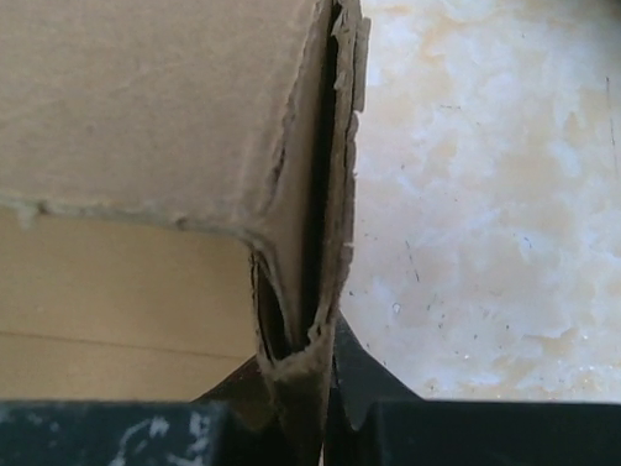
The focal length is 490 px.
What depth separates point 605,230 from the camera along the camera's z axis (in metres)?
0.27

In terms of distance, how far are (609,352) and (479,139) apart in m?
0.14

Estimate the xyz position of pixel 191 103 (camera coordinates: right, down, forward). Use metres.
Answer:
(-0.015, -0.016, 0.062)

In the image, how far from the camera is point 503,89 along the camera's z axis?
0.974ft

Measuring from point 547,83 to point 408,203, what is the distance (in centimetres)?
11.6

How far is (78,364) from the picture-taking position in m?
0.23

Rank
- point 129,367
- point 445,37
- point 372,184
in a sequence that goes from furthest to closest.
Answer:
point 445,37 > point 372,184 > point 129,367

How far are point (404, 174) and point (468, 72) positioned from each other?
8.0cm

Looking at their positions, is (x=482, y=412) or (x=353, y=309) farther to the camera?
(x=353, y=309)

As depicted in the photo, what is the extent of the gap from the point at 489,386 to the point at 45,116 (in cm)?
24.6

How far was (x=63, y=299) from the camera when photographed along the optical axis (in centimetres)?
22.2

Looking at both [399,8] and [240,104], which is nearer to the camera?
[240,104]

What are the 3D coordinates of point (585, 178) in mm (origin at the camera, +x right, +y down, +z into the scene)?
(159, -31, 276)

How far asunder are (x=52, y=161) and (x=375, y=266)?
0.23 meters

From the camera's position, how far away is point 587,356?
24.7 cm

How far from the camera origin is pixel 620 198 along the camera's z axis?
270 millimetres

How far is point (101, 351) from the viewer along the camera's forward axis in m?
0.23

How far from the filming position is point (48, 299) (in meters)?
0.22

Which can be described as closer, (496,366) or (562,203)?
(496,366)

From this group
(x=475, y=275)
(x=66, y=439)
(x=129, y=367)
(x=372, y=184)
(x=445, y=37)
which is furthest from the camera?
(x=445, y=37)

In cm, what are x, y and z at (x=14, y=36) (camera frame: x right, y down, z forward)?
(-3.9, -2.6, 6.6)

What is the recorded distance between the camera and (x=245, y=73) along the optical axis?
6.6 cm

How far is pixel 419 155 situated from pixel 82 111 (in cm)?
25.1
